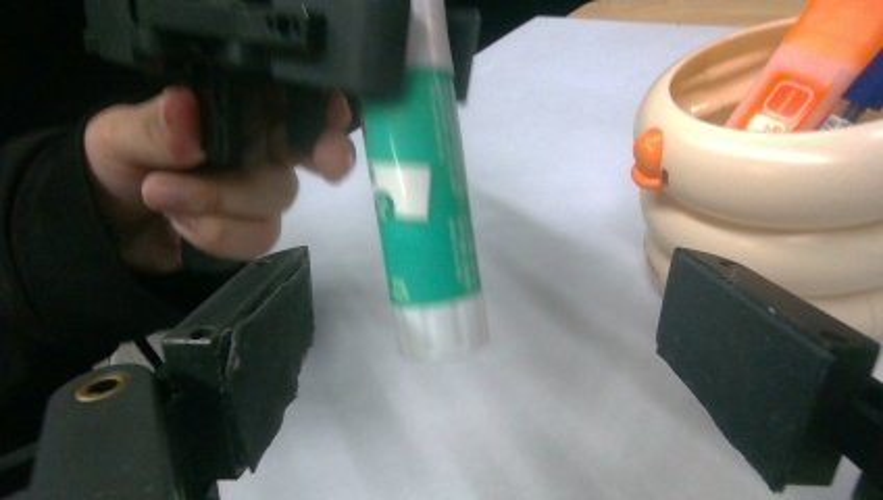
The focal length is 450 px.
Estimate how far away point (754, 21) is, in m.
0.41
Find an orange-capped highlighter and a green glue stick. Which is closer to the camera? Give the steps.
Orange-capped highlighter: at (831, 42), depth ≈ 15.1 cm
Green glue stick: at (413, 121), depth ≈ 10.9 cm
Depths: 10.9 < 15.1
Closer to the camera: green glue stick
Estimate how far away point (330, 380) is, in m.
0.26
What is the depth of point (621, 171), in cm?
29.8
